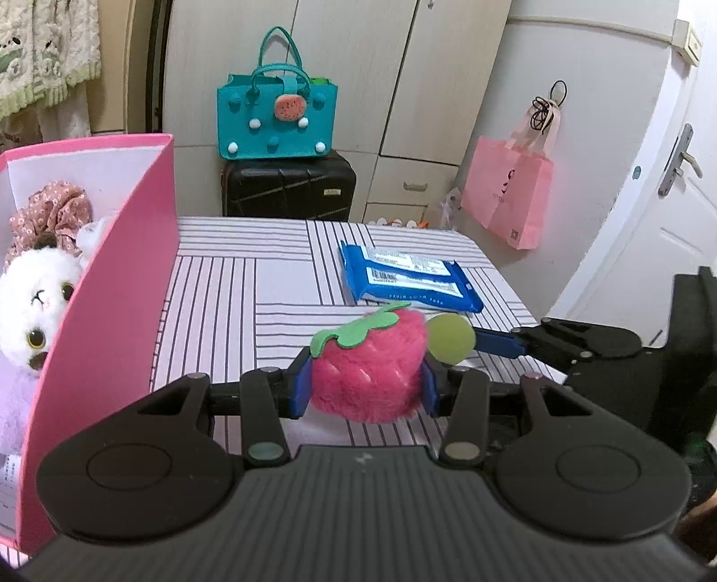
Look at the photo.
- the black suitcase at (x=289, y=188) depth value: 32.3 in
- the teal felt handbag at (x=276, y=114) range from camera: 27.7 in
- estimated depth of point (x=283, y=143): 31.1 in
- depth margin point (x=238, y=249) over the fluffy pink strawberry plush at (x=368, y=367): 6.8 in
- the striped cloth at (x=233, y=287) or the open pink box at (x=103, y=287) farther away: The striped cloth
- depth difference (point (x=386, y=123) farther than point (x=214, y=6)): 16.0 in
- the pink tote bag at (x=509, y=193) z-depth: 34.3 in
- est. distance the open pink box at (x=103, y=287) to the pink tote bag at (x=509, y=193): 37.6 in
